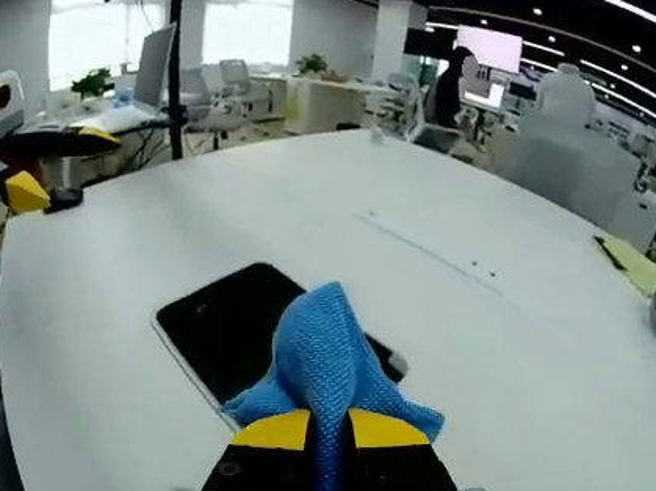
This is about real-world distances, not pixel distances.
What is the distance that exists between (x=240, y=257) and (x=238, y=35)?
5.093 meters

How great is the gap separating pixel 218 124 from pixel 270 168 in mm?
2528

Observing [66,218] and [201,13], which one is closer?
[66,218]

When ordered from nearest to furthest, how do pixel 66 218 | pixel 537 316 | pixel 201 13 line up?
pixel 537 316, pixel 66 218, pixel 201 13

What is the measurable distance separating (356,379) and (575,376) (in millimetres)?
353

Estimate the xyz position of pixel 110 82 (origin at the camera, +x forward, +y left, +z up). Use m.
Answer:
(2.065, 1.785, 1.406)

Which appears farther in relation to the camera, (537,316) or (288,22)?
(288,22)

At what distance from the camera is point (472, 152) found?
2.242 metres

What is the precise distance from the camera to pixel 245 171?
709mm

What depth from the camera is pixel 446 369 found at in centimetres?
30.0

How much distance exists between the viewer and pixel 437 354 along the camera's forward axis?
0.318 metres

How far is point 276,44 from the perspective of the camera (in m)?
4.636

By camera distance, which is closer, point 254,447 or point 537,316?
point 254,447

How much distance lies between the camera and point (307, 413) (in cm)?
10.5

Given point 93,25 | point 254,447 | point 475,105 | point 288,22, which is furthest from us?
point 288,22

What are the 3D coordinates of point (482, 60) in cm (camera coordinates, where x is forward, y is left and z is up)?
(240.5, -141.1, 168.7)

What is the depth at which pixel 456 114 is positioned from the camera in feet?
7.061

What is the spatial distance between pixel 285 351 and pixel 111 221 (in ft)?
1.658

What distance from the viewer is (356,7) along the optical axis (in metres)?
5.341

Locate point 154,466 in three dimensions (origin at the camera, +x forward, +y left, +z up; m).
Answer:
(0.183, 0.131, -0.167)

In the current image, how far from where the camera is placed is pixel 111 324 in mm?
296

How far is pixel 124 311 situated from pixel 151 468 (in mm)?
191

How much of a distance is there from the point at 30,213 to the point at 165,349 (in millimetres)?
539
